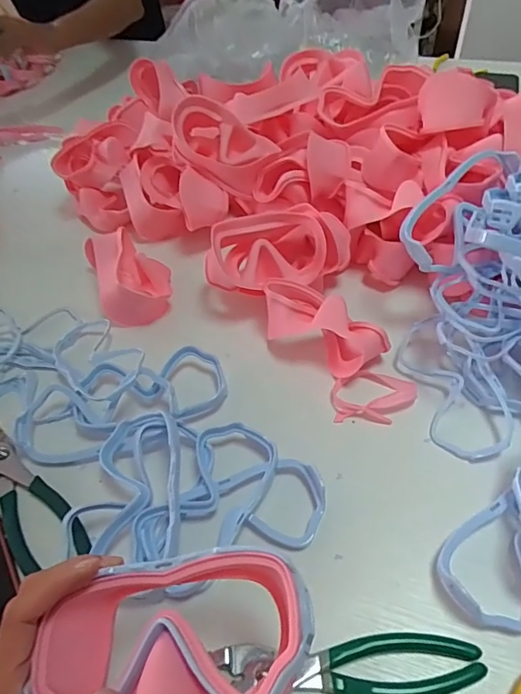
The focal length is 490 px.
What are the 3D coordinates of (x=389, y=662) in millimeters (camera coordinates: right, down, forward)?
(91, 224, 348)

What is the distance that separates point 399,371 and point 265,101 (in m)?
0.434

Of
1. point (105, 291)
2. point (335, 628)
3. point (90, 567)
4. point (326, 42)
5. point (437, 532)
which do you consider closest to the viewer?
point (90, 567)

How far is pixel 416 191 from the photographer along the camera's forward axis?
21.17 inches

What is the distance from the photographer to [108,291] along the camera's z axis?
535 millimetres

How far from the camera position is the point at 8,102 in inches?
43.80

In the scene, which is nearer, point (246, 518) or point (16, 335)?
point (246, 518)

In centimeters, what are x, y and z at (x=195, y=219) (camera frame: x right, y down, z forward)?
(-8.1, -15.9, 61.0)

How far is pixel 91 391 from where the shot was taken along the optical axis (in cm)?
51.8

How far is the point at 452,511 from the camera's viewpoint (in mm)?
433

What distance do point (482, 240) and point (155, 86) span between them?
64.2 centimetres

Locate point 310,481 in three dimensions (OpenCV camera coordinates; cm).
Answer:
(4.3, 11.6, 42.4)

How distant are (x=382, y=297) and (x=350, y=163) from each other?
16.5cm

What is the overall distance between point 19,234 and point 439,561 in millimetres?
691

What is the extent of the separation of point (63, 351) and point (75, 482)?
0.532ft

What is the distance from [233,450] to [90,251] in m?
0.304

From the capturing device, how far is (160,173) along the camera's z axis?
68.4cm

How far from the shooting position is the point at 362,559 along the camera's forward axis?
15.98 inches

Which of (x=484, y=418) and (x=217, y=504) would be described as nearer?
(x=217, y=504)

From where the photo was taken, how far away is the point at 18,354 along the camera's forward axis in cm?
54.3

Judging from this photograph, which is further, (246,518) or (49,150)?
(49,150)

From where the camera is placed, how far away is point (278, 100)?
69.6cm

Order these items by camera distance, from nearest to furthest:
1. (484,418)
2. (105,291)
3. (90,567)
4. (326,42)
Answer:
(90,567) < (484,418) < (105,291) < (326,42)
